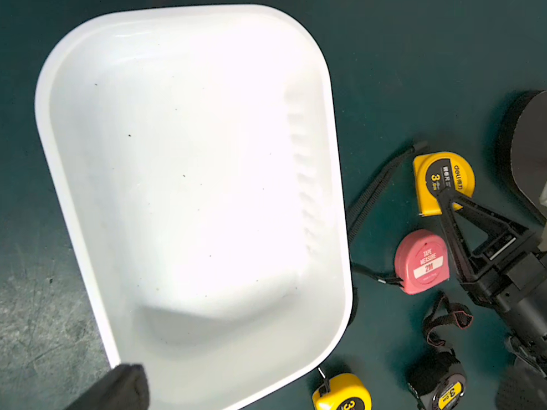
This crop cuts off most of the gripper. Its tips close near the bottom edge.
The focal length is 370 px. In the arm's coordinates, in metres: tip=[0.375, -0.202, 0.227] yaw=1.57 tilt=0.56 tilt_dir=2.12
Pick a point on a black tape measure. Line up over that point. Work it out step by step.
Black tape measure: pixel (435, 375)
Spot straight below the gripper: (190, 202)
Error right in the image ≈ 0.237 m
Error up in the image ≈ -0.207 m
Image right, in the arm's axes = (cos(yaw), sin(yaw)) = (cos(1.57), sin(1.57)) = (0.001, 1.000)
Image up, in the arm's axes = (-sin(yaw), cos(yaw)) = (-1.000, 0.001)
Move = error right × image right + error up × image up = 0.237 × (0.001, 1.000) + (-0.207) × (-1.000, 0.001) = (0.207, 0.237) m
Target = tip + move = (0.375, -0.202) + (0.207, 0.237) = (0.582, 0.035) m
Length of the move = √(0.207² + 0.237²) = 0.315 m
Lined up before the move (within 0.02 m)? 0.315 ≥ 0.02, so no
